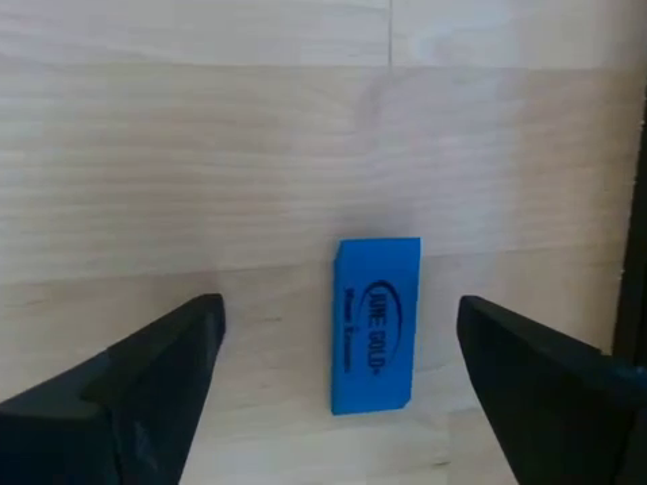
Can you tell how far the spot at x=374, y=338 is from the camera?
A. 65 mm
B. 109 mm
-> B. 109 mm
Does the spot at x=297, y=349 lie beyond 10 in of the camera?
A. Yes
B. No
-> B. No
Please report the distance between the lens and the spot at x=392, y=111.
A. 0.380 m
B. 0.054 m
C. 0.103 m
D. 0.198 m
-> C. 0.103 m
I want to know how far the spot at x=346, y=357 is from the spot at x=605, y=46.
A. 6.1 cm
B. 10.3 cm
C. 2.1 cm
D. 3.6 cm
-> B. 10.3 cm
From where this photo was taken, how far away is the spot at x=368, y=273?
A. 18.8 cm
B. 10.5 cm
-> B. 10.5 cm
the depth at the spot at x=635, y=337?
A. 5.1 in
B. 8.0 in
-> A. 5.1 in
